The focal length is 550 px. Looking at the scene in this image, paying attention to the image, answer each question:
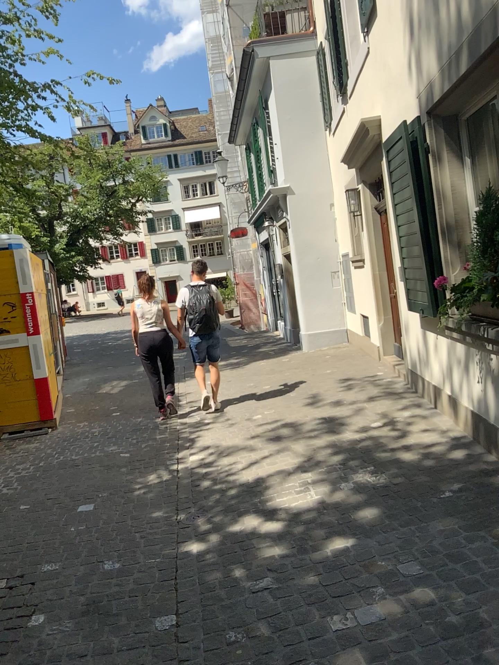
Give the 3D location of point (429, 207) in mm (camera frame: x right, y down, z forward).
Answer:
(1344, -925, 4180)

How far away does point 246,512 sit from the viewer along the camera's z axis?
3.49m

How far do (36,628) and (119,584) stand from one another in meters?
0.44

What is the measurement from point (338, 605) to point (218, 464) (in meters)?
2.18

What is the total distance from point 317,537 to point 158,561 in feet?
2.89

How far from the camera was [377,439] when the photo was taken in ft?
14.4

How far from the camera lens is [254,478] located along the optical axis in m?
4.04

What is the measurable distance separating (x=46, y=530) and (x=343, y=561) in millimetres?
2016

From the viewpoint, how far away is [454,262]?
4172mm

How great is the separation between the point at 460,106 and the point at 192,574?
11.2ft

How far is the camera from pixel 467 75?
328 cm

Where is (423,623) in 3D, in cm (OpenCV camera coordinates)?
(67, 114, 216)

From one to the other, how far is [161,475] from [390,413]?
82.2 inches

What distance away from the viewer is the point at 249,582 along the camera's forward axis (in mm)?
2682

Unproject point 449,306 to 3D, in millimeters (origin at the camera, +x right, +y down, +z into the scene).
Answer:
(1524, -184, 4246)

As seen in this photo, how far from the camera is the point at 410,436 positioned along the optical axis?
4.28m

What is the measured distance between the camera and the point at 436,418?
4.58 meters

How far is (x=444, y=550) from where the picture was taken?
262 cm
